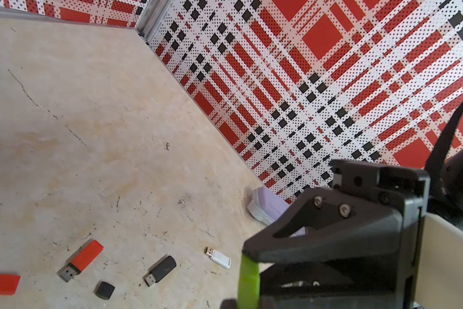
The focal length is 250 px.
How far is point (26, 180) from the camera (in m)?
0.314
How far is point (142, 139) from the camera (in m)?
0.487
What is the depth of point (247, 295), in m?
0.097
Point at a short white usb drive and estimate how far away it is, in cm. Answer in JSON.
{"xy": [210, 251], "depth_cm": 45.3}
